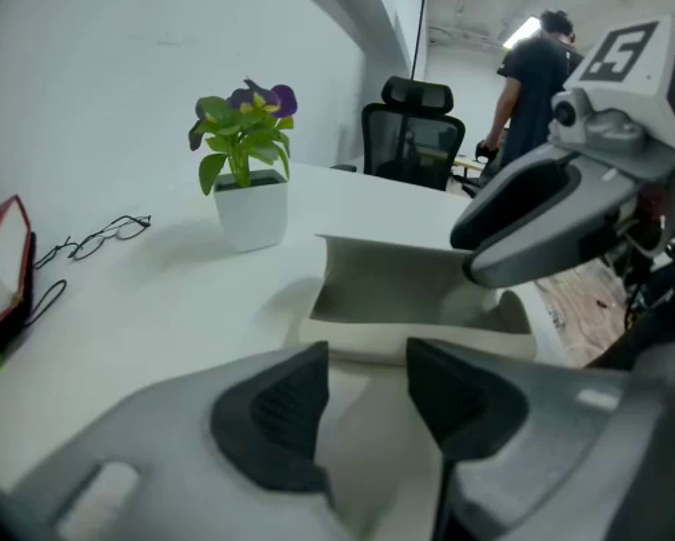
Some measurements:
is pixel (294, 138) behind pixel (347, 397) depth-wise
yes
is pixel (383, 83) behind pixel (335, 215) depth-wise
yes
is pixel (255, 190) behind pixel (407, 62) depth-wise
no
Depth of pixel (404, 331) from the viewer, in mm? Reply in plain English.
Depth: 111 mm.
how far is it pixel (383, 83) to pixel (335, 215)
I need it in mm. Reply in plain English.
Around 1620 mm.
